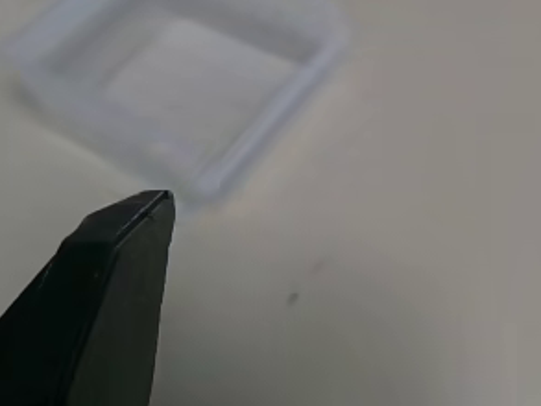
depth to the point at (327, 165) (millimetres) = 266
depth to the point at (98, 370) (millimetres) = 87
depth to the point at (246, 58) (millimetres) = 303
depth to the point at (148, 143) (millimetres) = 277
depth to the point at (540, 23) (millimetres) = 292
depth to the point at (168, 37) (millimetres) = 314
